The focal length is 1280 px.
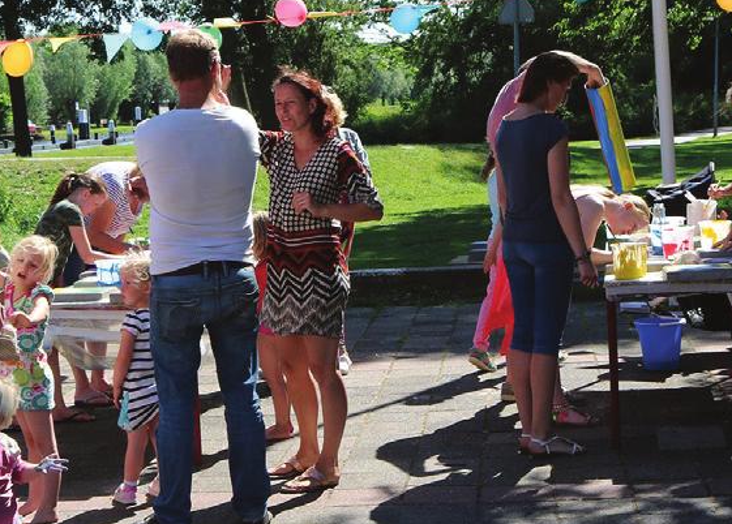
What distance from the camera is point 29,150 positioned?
1388 inches

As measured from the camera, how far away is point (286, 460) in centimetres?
609

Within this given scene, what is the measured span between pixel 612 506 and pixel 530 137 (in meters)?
1.70

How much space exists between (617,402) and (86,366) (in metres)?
2.85

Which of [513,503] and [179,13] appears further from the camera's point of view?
[179,13]

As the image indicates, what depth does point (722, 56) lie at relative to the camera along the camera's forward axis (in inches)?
1952

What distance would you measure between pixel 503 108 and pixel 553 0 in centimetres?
3803

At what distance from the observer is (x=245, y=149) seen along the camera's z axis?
487cm

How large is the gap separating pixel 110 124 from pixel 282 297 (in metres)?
47.8

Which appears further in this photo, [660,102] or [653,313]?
[660,102]

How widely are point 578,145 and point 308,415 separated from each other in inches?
1196

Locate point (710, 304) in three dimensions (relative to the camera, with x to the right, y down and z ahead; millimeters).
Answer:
(2134, 263, 7961)

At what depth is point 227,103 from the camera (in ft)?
17.8

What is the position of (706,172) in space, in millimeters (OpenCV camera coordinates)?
(2503, -657, 9457)

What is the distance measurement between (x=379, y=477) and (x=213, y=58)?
205cm

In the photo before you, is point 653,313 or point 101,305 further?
point 653,313

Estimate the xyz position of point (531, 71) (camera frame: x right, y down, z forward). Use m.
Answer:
(0.75, -0.87, 5.85)

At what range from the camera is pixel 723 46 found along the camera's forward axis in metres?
48.7

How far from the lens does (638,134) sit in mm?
47884

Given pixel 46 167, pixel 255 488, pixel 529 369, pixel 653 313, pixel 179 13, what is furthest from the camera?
pixel 179 13

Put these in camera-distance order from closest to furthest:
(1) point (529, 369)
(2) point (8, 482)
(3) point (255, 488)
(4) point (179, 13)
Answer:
(2) point (8, 482) → (3) point (255, 488) → (1) point (529, 369) → (4) point (179, 13)

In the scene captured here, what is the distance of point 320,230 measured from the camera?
5509 millimetres

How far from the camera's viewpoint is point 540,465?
5.78 m
